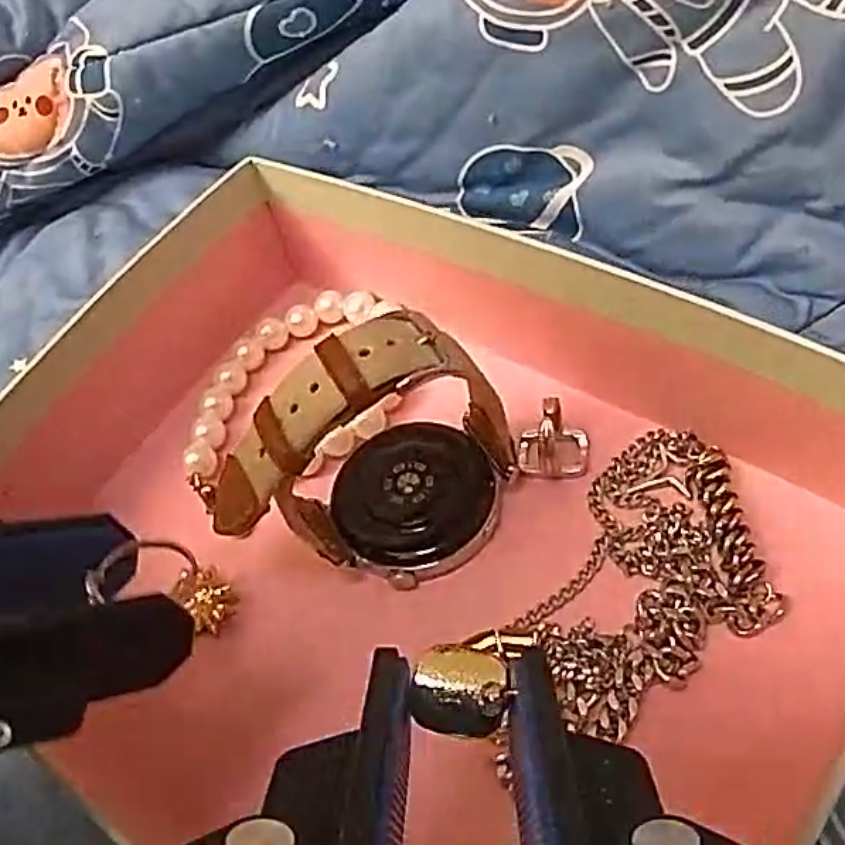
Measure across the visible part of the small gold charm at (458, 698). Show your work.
Actual span ≈ 1.3 cm
Edges: (453, 736), (467, 646)
Span in pixels = √((467 − 453)² + (736 − 646)²) = 91 px
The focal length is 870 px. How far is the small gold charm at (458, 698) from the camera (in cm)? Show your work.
Distance from the camera = focal length × actual span ÷ span in pixels = 870 × 1.3 ÷ 91 = 12.4 cm
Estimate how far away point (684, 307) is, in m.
0.173
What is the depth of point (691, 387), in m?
0.193
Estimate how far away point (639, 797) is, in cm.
8.9
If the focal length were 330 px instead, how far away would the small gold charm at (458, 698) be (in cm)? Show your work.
Distance from the camera = focal length × actual span ÷ span in pixels = 330 × 1.3 ÷ 91 = 4.7 cm
